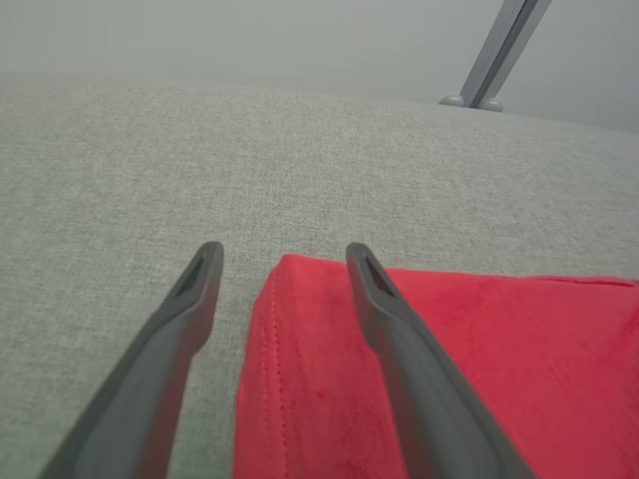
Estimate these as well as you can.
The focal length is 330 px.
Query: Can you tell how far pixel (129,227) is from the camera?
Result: Approx. 5.7 inches
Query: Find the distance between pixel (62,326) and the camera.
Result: Approx. 4.5 inches
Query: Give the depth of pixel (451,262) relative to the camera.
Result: Approx. 6.1 inches
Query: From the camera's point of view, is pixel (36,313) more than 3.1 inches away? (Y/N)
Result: Y
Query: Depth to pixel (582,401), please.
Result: Approx. 4.7 inches
